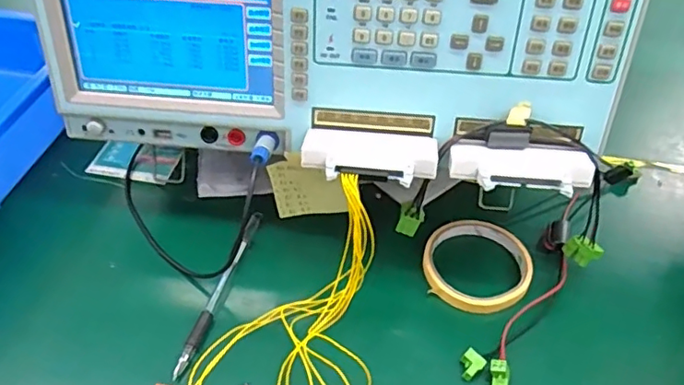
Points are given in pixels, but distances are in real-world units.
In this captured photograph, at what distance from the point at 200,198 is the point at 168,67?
0.144 metres

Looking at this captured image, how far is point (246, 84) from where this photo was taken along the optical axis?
42.4 centimetres

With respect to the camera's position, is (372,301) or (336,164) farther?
(372,301)

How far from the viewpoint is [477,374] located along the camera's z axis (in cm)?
41.1

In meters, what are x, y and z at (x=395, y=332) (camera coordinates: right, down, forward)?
(0.041, 0.107, 0.435)

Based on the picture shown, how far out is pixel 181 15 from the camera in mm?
403

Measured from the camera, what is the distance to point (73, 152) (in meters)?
0.567

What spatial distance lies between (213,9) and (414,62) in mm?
145

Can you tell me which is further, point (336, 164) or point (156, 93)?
point (156, 93)

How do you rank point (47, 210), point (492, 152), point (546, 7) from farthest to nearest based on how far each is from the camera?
point (47, 210), point (492, 152), point (546, 7)

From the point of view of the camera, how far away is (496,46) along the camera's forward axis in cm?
38.5

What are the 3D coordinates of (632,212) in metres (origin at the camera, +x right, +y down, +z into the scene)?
(0.275, 0.019, 0.540)

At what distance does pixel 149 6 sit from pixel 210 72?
60 mm

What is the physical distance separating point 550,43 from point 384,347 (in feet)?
0.802

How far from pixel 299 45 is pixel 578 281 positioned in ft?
0.974

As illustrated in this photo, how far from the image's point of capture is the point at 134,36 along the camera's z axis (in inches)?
16.30

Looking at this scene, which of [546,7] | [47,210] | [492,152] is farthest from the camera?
[47,210]

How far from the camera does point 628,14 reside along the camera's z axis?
0.367m

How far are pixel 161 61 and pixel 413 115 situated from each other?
19.1cm

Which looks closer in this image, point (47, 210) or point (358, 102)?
point (358, 102)

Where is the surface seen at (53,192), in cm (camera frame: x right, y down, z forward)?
(-27.1, 0.0, 53.6)

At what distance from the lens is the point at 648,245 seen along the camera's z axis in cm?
52.0

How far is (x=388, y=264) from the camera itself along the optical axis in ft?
1.556
